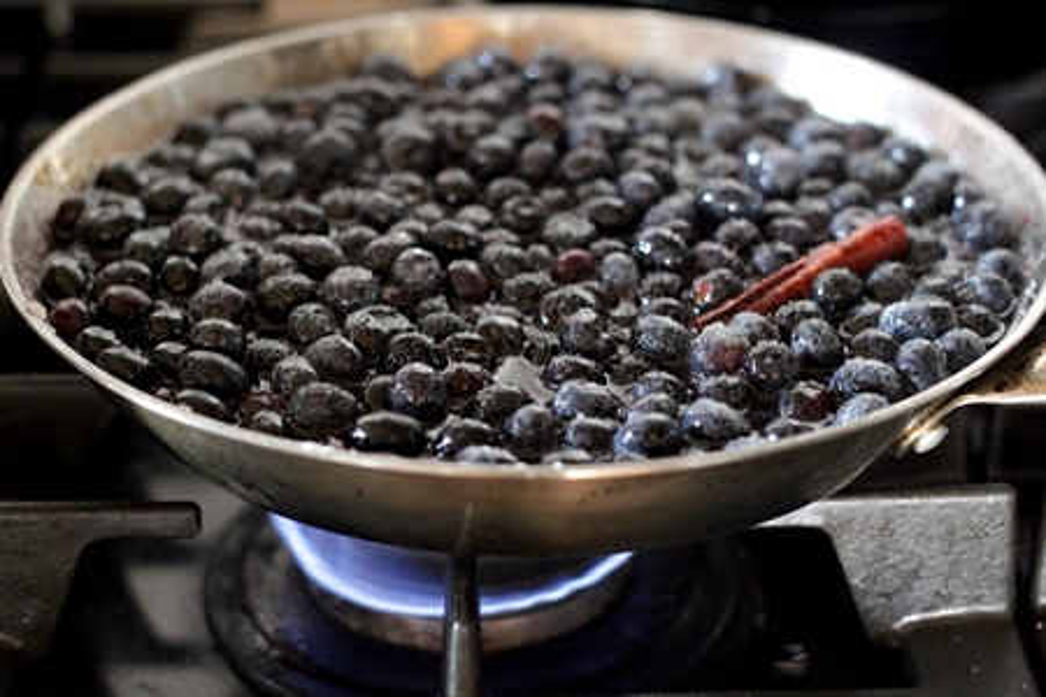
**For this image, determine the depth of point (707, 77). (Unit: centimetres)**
72.2cm

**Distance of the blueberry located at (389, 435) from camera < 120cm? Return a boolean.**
true

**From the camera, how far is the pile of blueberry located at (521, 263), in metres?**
0.595m

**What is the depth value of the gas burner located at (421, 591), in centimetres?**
57.2cm

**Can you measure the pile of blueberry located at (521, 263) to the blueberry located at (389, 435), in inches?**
3.6in

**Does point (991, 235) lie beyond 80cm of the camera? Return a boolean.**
false

